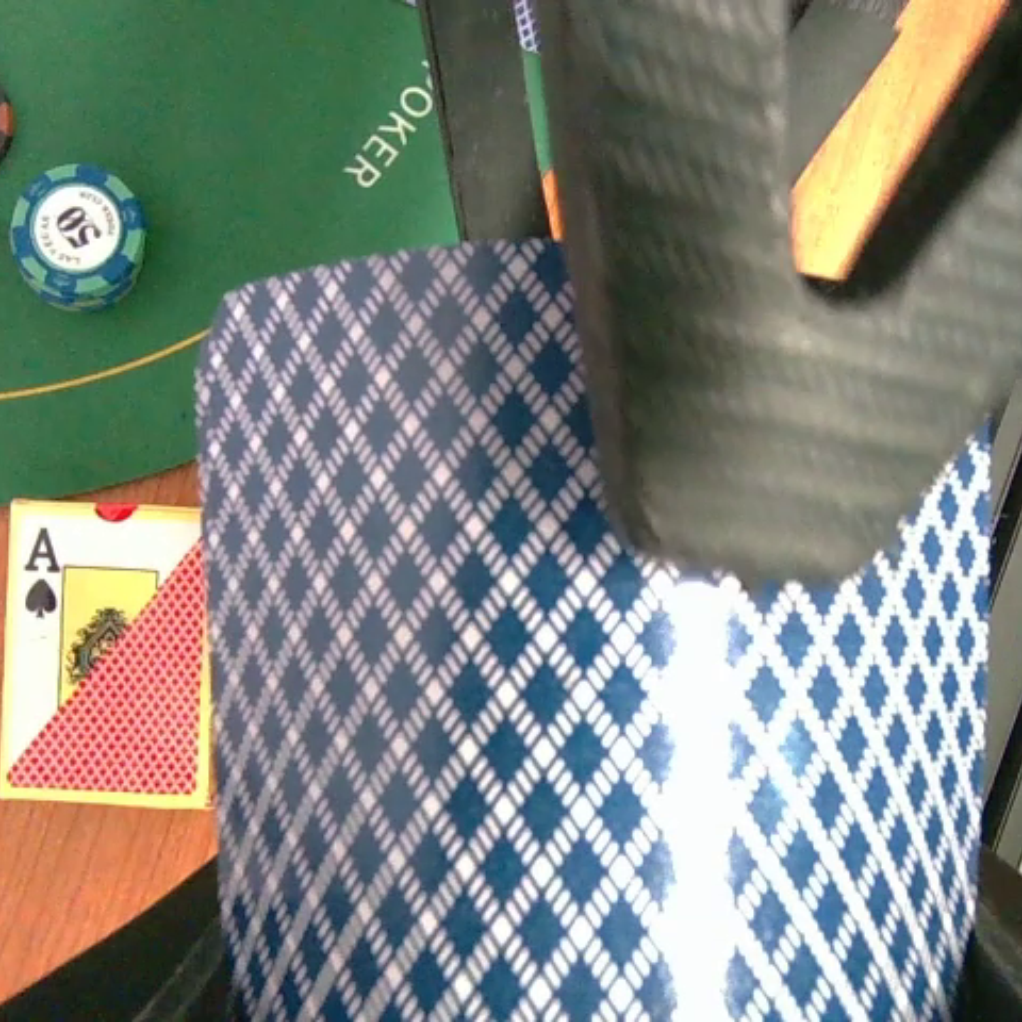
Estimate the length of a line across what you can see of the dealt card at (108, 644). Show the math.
Actual size ~ 9.0 cm
Edge pixels: (103, 802), (114, 506)
Size in pixels = sqrt((114 - 103)**2 + (802 - 506)**2) = 296 px
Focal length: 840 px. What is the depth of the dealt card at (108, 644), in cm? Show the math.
Depth = focal length * actual size / size in pixels = 840 * 9.0 / 296 = 25.5 cm
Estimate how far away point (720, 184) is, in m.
0.039
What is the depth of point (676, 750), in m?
0.045
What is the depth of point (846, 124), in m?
0.278
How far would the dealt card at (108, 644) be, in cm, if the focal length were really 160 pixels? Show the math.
Depth = focal length * actual size / size in pixels = 160 * 9.0 / 296 = 4.9 cm
